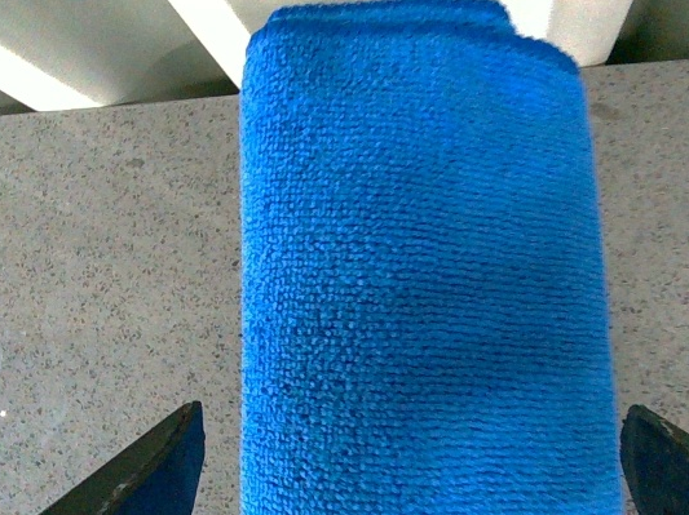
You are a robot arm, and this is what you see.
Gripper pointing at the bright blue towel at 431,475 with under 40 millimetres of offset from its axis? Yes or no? yes
